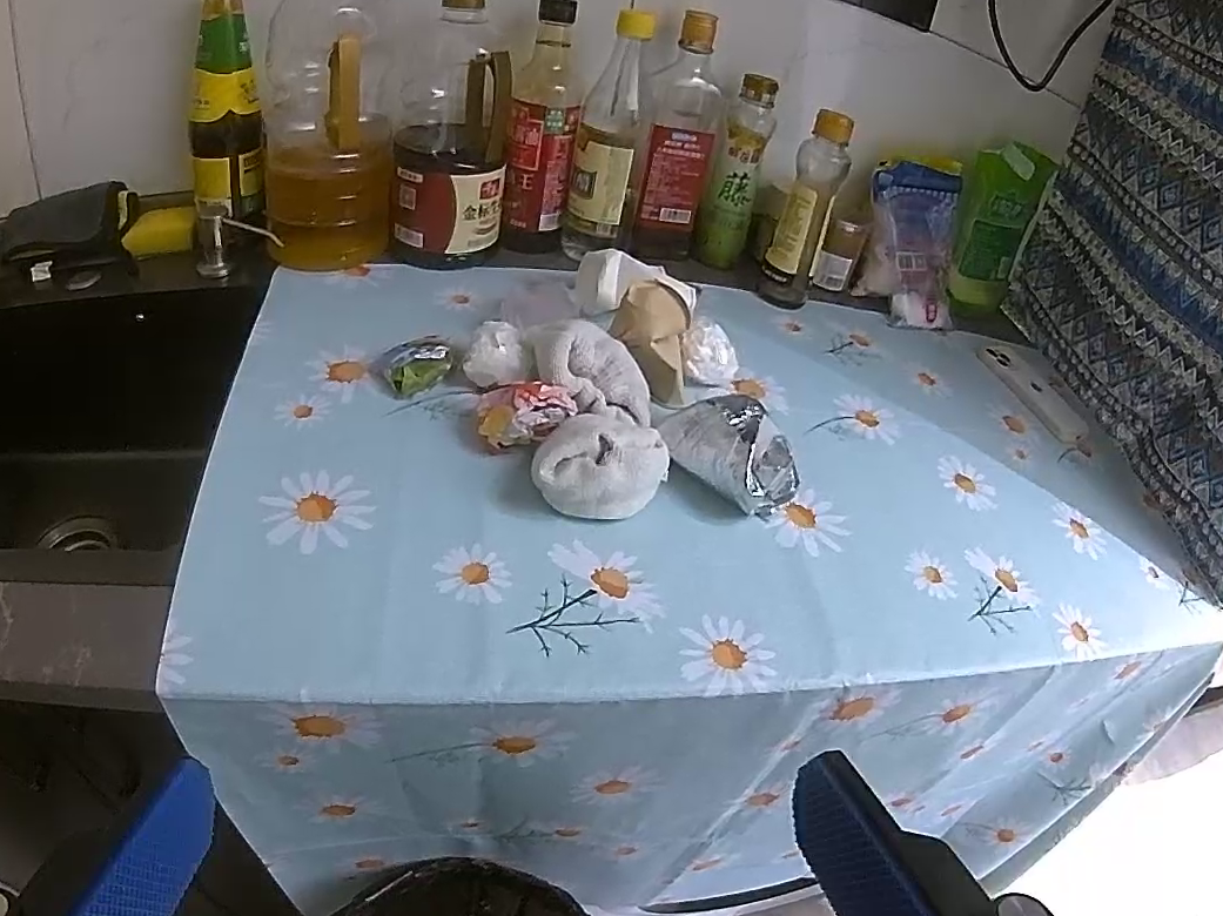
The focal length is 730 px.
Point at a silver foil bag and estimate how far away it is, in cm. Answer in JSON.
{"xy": [736, 457], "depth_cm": 41.2}
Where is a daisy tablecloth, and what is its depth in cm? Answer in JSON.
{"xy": [624, 621], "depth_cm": 38.3}
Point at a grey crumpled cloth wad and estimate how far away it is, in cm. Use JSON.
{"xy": [600, 469], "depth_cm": 39.0}
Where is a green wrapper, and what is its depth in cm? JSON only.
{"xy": [418, 365], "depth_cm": 47.7}
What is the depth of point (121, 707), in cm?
33.4
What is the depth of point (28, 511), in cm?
62.8
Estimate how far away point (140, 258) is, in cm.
59.5
